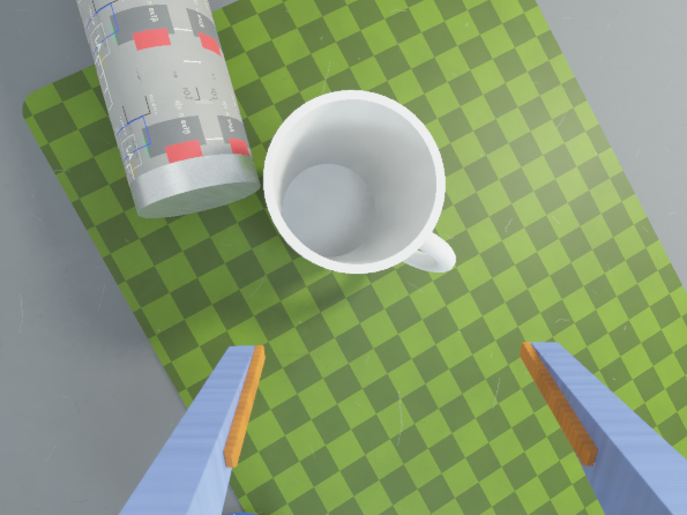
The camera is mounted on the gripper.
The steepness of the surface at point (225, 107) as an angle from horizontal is 55 deg.
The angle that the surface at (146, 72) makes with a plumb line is 82 deg.
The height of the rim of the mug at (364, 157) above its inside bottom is 10 centimetres.
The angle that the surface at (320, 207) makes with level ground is 0 deg.
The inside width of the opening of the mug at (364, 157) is 7 centimetres.
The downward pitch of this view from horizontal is 81 deg.
